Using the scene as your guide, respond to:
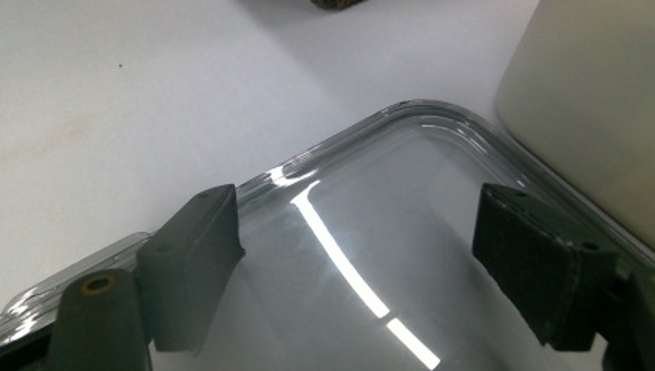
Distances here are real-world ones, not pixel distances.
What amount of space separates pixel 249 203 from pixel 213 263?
1.84 inches

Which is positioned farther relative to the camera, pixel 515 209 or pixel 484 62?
pixel 484 62

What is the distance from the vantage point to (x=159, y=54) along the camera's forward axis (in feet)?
0.516

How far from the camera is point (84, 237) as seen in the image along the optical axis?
4.42 inches

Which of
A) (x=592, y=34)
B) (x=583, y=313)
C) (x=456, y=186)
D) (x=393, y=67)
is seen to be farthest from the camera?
(x=393, y=67)

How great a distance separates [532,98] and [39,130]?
7.42 inches

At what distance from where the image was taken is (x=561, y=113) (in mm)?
107

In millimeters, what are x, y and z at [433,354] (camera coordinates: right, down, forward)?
(30, 48, 94)

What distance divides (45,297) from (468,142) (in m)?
0.151

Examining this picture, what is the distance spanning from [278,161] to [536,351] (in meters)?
0.101

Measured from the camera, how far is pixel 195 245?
6.3 cm

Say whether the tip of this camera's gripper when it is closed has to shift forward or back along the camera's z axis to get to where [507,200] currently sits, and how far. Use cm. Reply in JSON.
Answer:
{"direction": "back", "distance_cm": 3.5}

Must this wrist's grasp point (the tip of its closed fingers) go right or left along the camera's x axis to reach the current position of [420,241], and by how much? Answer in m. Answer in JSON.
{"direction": "right", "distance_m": 0.022}

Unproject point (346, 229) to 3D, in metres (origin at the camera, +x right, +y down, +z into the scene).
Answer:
(0.007, 0.015, 0.113)

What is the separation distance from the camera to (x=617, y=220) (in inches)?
4.32

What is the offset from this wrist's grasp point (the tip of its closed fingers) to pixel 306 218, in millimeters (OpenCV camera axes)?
(-16, 5, 3)

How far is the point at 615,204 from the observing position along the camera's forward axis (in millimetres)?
107

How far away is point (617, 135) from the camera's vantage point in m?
0.095

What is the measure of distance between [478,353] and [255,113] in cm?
11.5

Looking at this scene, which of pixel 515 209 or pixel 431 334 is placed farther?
pixel 431 334

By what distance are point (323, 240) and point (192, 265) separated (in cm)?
5.5

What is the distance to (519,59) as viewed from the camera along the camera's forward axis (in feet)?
0.383

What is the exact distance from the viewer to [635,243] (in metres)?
0.107

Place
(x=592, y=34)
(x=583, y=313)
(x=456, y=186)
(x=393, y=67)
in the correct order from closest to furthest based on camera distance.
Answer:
(x=583, y=313)
(x=592, y=34)
(x=456, y=186)
(x=393, y=67)

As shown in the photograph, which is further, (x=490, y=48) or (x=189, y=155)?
(x=490, y=48)

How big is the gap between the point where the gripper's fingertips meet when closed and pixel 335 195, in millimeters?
9

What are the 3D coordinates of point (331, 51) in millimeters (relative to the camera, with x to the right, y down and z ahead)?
(2, -62, 158)
